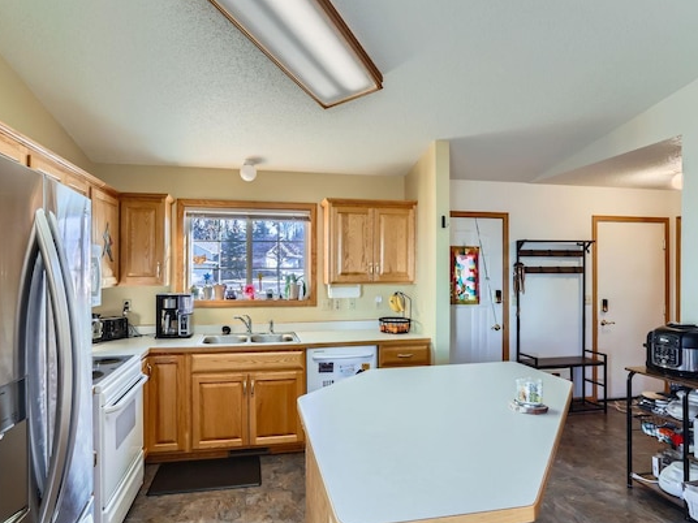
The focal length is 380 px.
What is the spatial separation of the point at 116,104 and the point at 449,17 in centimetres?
216

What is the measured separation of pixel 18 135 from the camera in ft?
5.76

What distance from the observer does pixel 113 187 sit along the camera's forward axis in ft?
10.2

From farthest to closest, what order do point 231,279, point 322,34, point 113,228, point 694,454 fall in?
1. point 231,279
2. point 113,228
3. point 694,454
4. point 322,34

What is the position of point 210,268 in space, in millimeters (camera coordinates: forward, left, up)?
(3598, 1349, -70)

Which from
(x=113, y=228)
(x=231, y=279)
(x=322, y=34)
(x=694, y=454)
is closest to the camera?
(x=322, y=34)

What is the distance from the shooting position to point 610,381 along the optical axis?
4.37 metres

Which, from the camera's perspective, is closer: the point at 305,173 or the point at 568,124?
the point at 568,124

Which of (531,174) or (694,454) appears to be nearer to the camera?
(694,454)

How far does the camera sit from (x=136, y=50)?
2.07 m

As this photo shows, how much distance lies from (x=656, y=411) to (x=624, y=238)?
246 centimetres

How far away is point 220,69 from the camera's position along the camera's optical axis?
7.41 feet

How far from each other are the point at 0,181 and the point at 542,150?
12.5 feet

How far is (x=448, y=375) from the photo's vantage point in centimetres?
220

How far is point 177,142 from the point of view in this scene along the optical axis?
3.02 metres

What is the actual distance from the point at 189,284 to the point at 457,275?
2700mm

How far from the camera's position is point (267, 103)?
2608 millimetres

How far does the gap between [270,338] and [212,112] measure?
1919 mm

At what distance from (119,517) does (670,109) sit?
448 centimetres

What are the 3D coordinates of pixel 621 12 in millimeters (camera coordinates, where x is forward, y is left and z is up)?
(2122, -1427, 1312)

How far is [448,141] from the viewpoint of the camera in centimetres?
326

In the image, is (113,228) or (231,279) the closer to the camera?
(113,228)

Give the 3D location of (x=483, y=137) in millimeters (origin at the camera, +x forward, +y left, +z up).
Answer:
(3237, -1101, 1025)
